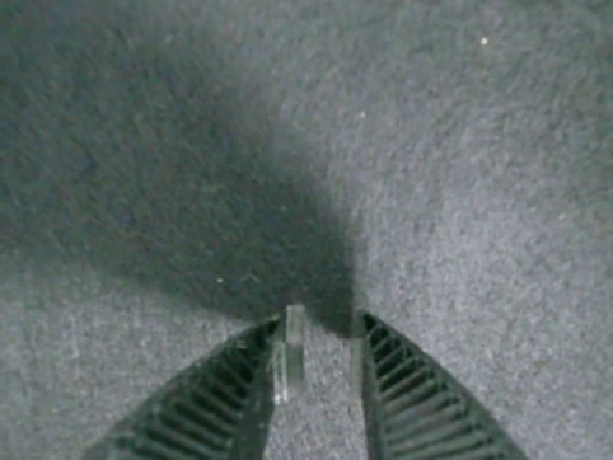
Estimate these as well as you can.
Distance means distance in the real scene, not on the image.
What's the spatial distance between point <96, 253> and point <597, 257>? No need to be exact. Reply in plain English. About 10 centimetres.
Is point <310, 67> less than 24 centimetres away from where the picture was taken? yes
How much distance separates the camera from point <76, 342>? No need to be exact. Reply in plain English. 13 centimetres or so.
